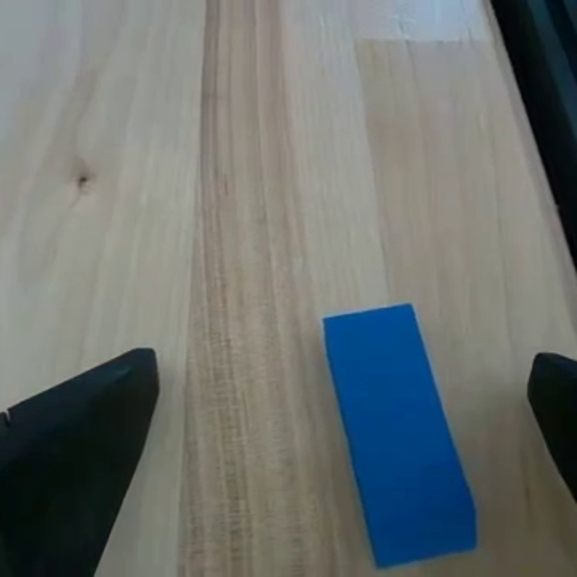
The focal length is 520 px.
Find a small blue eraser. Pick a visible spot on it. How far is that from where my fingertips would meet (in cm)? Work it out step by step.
Where the fingertips would meet: pixel (341, 384), depth ~ 11.0 cm
Small blue eraser: pixel (411, 481), depth ~ 10.2 cm
Ahead = object depth - fingertip depth = 10.2 - 11.0 = -0.8 cm
Right of the fingertips ~ 1.3 cm
Down from the fingertips ~ 1.8 cm
Straight-line distance = sqrt(ahead**2 + right**2 + down**2) = sqrt((-0.8)**2 + 1.3**2 + 1.8**2) = 2.4 cm
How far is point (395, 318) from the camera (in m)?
0.116
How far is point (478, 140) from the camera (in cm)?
14.9
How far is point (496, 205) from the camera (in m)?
0.139
